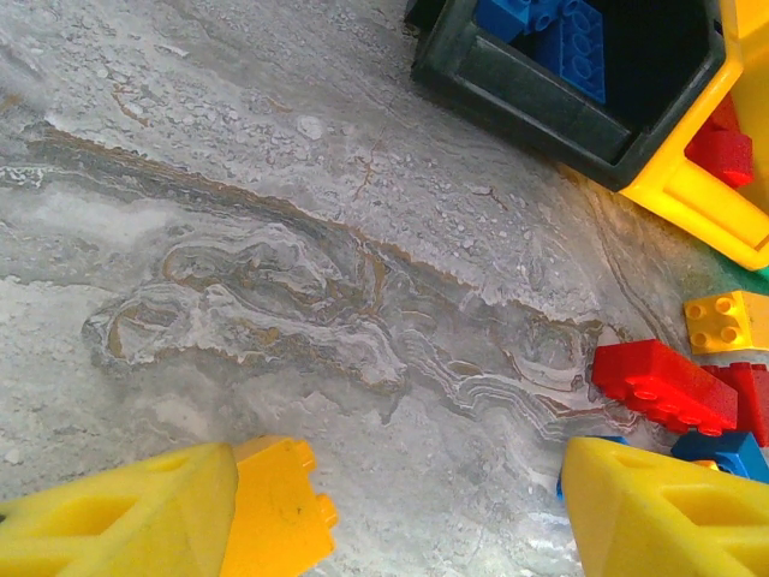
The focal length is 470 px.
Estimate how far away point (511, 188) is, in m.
0.23
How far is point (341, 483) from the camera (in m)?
0.16
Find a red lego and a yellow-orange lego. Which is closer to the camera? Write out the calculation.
Red lego: at (644, 375), depth ≈ 20.3 cm
Yellow-orange lego: at (727, 321), depth ≈ 25.6 cm
Compare the depths: 20.3 < 25.6
Closer to the camera: red lego
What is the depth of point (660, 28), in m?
0.22
